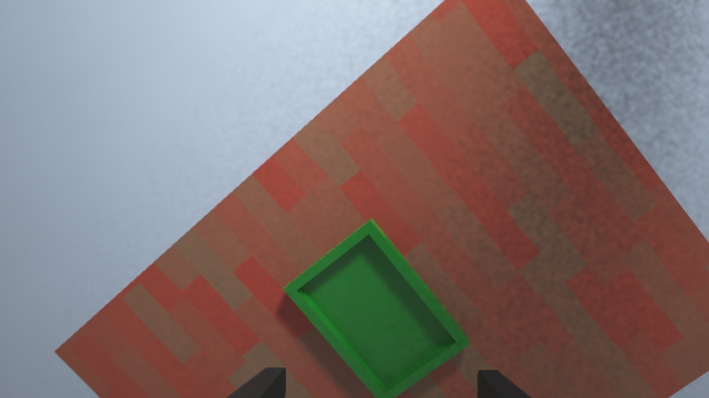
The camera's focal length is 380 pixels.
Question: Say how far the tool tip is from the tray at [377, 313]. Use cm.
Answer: 11.2 cm.

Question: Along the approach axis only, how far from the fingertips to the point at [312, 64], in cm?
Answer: 10.0 cm.

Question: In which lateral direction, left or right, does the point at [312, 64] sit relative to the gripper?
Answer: Left.

